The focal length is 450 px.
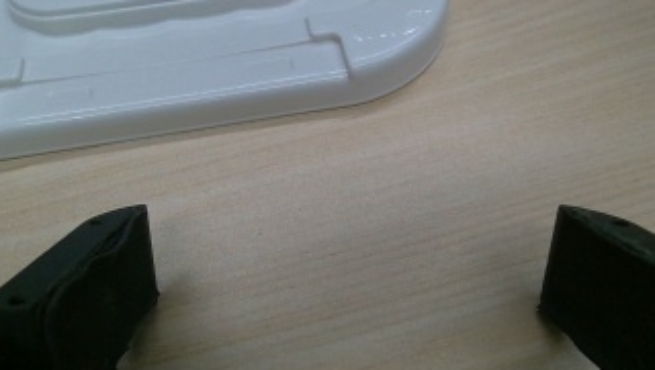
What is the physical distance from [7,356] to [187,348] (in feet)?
0.142

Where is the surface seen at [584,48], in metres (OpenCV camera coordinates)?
(0.080, -0.043, 0.143)

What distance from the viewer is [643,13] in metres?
0.151

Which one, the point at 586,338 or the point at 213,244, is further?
the point at 213,244

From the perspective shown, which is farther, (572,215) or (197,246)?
(197,246)

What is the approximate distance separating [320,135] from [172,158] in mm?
41

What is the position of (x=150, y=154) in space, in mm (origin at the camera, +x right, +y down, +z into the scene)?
(-48, -8, 120)

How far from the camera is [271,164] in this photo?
0.119 m

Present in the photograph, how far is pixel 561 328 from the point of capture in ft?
0.294

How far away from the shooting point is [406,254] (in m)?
0.107

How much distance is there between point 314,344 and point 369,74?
7.2cm

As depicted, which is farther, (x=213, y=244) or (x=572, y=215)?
(x=213, y=244)

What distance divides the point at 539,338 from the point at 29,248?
0.122 meters

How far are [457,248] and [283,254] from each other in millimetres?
42

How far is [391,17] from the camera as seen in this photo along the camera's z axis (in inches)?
5.09

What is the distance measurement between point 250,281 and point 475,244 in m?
0.055

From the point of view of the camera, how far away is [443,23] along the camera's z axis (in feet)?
0.439

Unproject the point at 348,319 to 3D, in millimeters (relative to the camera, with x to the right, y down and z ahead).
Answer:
(5, 30, 99)

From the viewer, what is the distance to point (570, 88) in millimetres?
135

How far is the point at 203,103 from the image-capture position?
11.7cm

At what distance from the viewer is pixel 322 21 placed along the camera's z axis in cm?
12.9
